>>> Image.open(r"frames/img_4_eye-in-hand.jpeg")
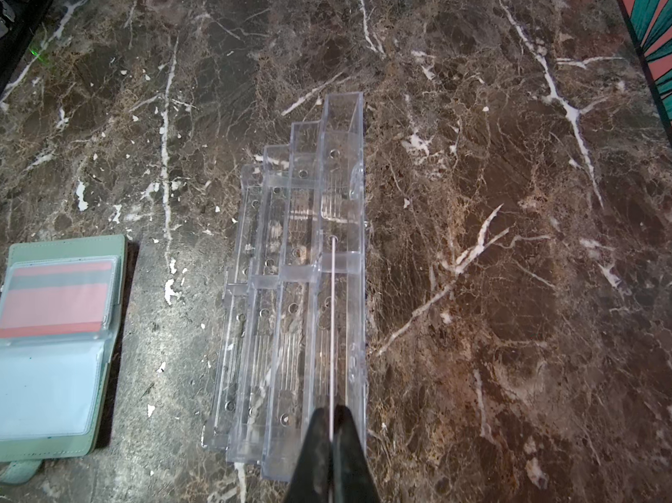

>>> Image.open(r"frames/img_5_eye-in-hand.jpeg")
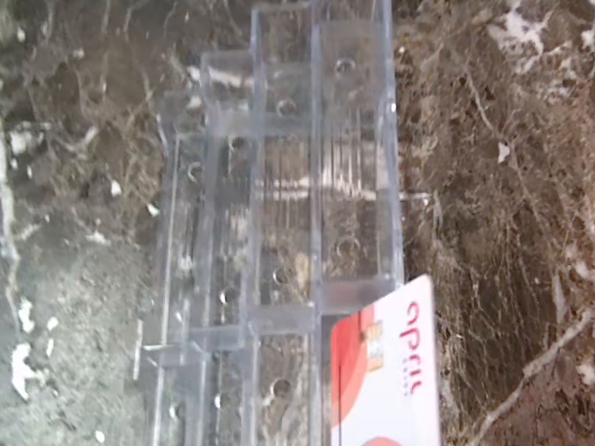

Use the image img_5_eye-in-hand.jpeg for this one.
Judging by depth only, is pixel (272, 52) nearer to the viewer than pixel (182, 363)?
Nope.
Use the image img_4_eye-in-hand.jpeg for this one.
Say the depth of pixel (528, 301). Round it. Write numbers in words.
Twenty-three centimetres.
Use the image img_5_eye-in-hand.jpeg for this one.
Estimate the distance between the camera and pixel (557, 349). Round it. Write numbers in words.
Twenty-two centimetres.
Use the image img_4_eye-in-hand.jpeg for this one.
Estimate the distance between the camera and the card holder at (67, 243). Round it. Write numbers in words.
Twenty-four centimetres.
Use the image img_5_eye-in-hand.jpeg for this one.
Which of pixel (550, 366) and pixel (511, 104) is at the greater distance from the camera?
Pixel (511, 104).
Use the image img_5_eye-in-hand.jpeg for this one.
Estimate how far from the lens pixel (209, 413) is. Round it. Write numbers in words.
Twenty-four centimetres.
